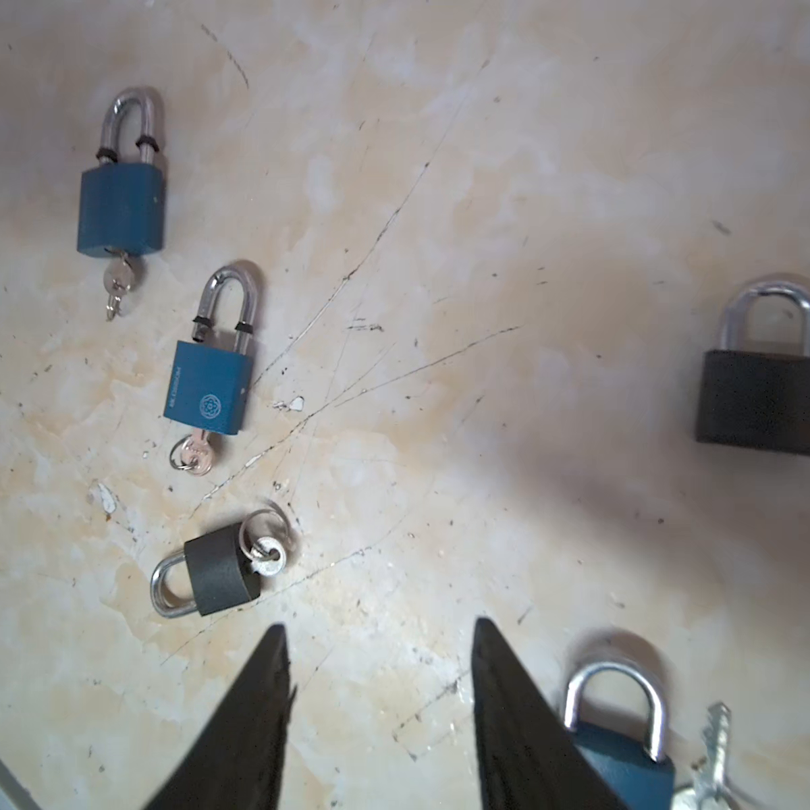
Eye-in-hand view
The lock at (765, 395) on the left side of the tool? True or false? False
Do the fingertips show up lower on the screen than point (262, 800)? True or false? False
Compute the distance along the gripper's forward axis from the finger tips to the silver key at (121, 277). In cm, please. 16.9
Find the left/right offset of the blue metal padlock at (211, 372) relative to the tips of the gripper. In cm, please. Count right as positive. -7.0
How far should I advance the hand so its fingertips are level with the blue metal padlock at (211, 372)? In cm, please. 12.3
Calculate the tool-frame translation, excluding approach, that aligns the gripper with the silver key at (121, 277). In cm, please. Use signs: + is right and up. -12.6, 3.5
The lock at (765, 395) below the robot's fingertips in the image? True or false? False
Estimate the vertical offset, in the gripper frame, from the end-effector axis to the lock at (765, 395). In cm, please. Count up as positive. 2.6
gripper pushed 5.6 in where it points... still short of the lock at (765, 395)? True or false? False
